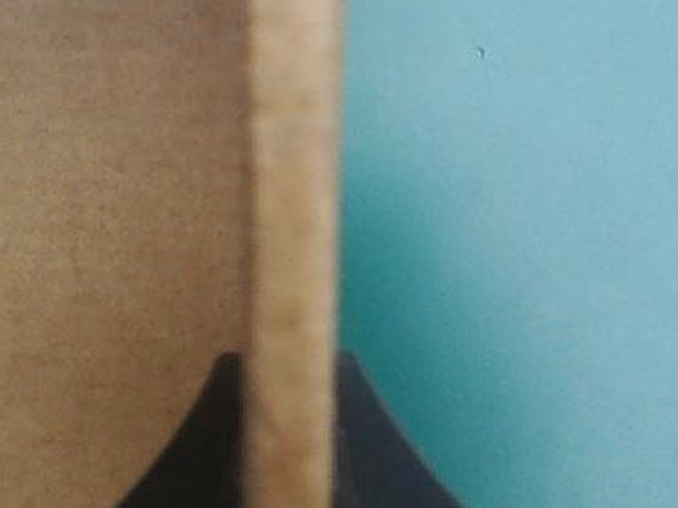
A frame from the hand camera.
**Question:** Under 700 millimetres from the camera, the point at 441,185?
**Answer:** yes

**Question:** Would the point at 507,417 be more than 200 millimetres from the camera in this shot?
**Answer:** yes

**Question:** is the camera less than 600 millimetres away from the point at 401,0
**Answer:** yes

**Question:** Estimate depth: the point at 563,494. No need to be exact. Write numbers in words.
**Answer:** three hundred twenty-five millimetres

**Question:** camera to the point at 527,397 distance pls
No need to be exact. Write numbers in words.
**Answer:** three hundred twenty-nine millimetres

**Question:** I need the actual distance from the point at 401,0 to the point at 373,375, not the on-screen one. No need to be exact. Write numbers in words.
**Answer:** one hundred forty-two millimetres

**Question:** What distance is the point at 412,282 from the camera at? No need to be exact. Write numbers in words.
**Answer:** three hundred thirty-seven millimetres

